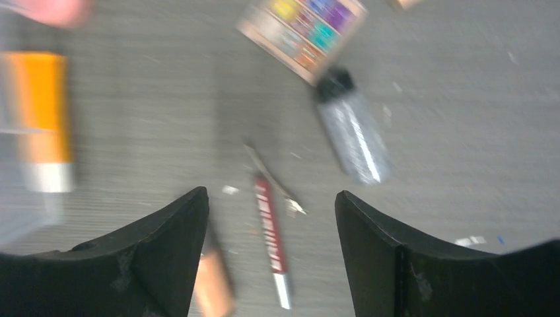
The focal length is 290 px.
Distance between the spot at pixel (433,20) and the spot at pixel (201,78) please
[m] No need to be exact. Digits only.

0.20

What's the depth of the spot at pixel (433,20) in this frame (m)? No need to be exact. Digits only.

0.23

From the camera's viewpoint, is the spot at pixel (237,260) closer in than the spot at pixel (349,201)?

No

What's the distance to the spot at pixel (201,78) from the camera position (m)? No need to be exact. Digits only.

0.24

